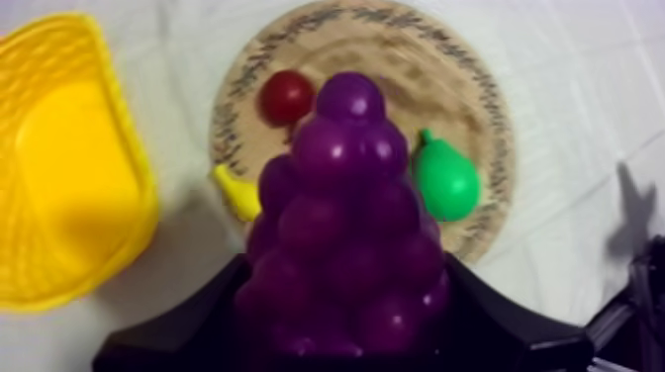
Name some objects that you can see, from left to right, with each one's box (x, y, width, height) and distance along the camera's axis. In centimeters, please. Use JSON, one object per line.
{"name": "yellow plastic basket", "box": [0, 14, 157, 298], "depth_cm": 32.4}
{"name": "round patterned plate", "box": [211, 0, 304, 262], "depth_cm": 40.0}
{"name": "yellow toy banana", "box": [214, 164, 47, 58], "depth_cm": 32.3}
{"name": "red toy cherry", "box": [259, 70, 56, 57], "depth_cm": 32.7}
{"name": "green toy pear", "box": [413, 130, 68, 92], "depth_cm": 33.3}

